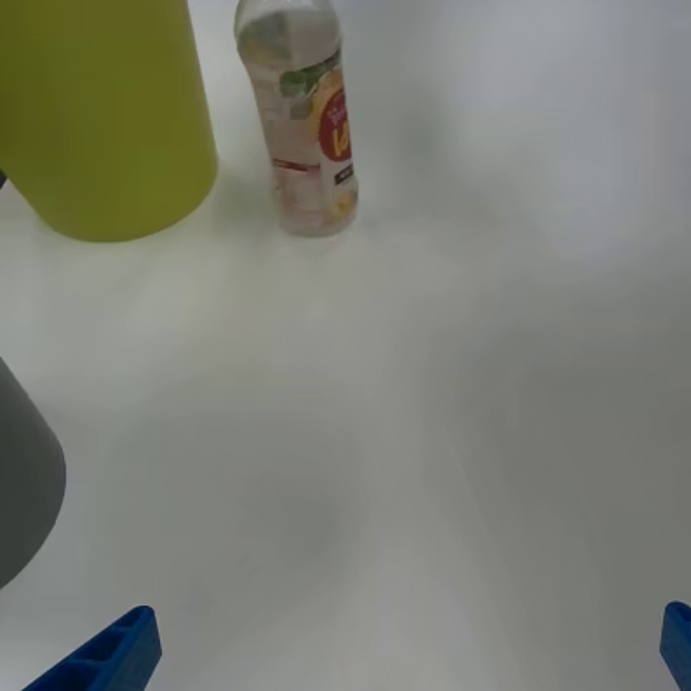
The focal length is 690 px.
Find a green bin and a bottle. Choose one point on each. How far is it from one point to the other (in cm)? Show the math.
Green bin: at (94, 63), depth ≈ 41.6 cm
Bottle: at (303, 96), depth ≈ 43.3 cm
Gap across the image ≈ 12.6 cm
Depth gap = 43.3 - 41.6 = 1.7 cm
Total distance = sqrt(gap across the image^2 + depth gap^2) = sqrt(12.6^2 + 1.7^2) = 12.7 cm
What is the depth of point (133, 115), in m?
0.47
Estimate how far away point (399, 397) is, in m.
0.46
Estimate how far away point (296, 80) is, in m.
0.42
